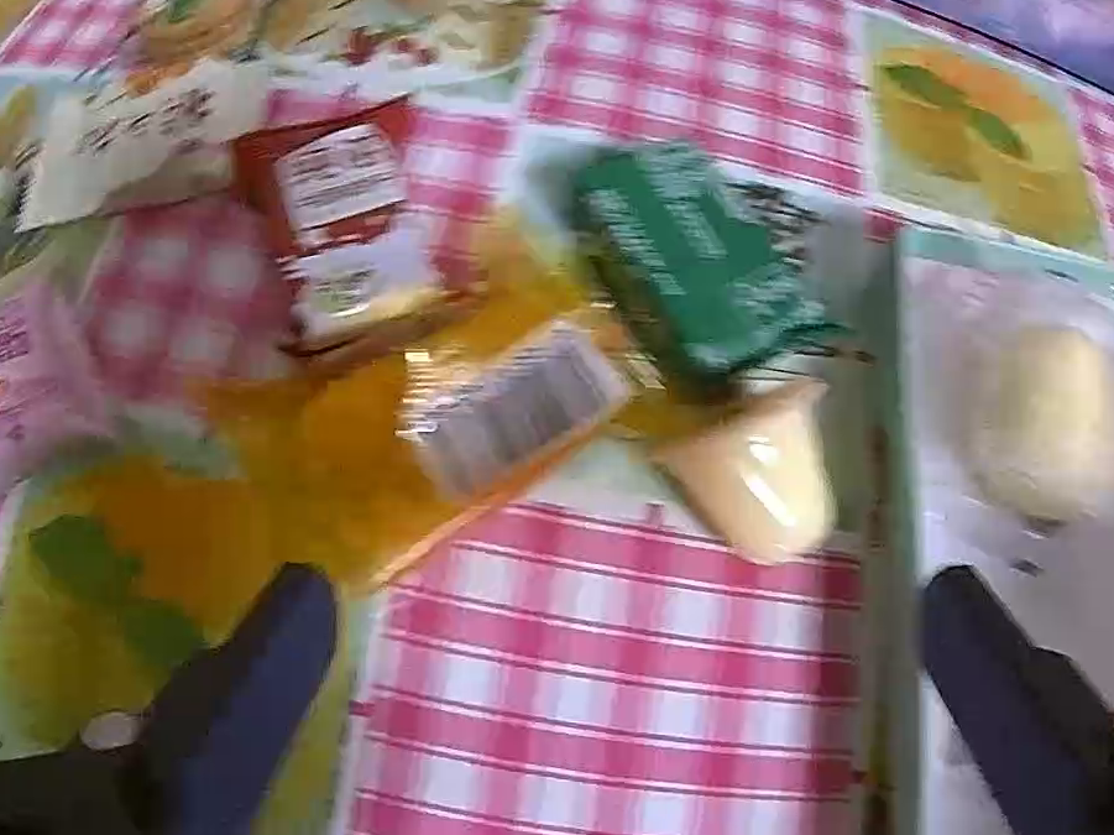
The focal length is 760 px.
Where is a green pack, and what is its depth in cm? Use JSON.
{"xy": [690, 264], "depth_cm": 20.0}
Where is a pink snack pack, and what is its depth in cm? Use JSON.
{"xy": [4, 391], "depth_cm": 14.4}
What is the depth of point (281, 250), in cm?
18.2
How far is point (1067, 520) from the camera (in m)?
0.187
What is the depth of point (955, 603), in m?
0.096
